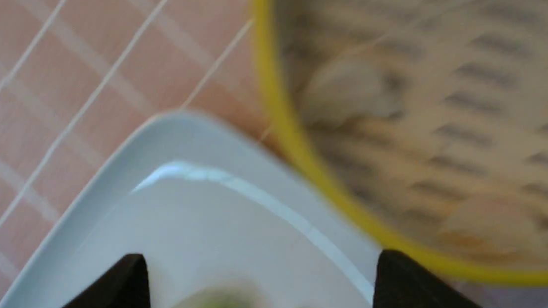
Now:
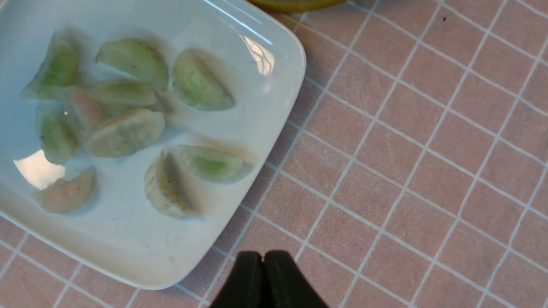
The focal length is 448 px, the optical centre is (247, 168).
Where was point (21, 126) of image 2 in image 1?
out of view
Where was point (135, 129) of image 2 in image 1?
out of view
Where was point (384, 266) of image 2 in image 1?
out of view
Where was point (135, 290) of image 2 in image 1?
out of view
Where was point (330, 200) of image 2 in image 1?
out of view
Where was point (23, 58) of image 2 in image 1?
[101, 253]
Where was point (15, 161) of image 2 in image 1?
out of view
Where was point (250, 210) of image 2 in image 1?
out of view
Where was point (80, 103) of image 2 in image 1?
out of view
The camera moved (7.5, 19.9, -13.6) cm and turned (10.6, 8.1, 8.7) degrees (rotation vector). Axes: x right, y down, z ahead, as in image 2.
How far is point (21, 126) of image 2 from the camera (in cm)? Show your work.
Match in image 1: out of view, so can't triangulate
Depth ≈ 35.9 cm
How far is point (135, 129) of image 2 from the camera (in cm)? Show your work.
Match in image 1: out of view, so can't triangulate
Depth ≈ 34.3 cm
